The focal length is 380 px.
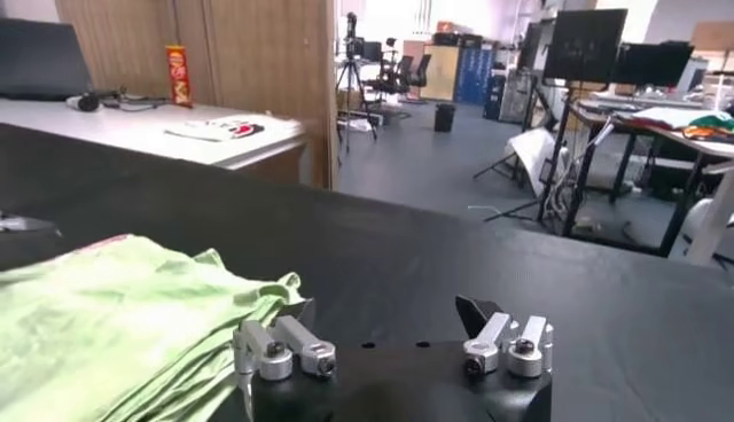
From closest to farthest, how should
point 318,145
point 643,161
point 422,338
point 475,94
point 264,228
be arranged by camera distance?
point 422,338 < point 264,228 < point 318,145 < point 643,161 < point 475,94

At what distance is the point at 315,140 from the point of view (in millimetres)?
1285

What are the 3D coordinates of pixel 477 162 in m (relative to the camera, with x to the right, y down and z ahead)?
(1.076, -0.539, 3.754)

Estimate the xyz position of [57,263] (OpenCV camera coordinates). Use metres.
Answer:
(-0.307, 0.046, 0.369)

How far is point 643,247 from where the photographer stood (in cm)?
216.7

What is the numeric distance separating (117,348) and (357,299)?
212 mm

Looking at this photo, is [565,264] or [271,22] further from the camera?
[271,22]

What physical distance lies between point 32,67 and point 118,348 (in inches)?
60.43

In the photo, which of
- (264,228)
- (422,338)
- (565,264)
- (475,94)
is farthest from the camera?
(475,94)

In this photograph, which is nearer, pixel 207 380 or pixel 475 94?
pixel 207 380

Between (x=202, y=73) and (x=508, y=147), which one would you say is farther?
(x=508, y=147)

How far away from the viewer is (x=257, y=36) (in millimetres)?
1412

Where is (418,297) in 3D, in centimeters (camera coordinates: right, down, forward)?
(5.2, 8.7, 40.6)

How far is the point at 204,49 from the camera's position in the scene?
1502mm

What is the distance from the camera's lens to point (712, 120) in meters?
1.36

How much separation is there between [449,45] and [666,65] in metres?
3.90

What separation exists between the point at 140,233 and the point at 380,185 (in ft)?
8.58

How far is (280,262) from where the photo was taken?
1.497 ft

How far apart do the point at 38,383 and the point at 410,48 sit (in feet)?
22.51

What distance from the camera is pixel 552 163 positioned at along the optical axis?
2095mm

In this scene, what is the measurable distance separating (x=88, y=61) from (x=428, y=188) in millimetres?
2250

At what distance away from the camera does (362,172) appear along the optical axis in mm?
3332

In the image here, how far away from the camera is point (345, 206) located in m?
0.61
